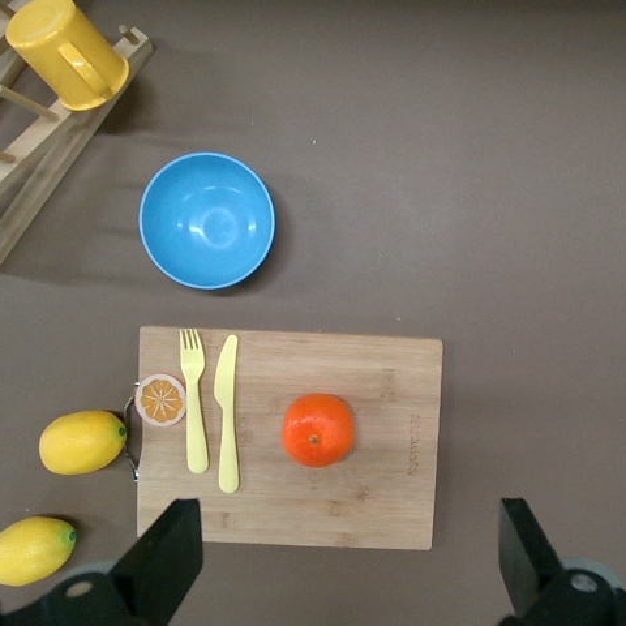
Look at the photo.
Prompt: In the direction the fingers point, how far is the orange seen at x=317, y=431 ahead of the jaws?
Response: 32.7 cm more.

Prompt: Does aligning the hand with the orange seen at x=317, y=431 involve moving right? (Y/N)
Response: N

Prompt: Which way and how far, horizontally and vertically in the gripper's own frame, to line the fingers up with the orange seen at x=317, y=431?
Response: Go 5.5 cm to the left and 7.7 cm down.

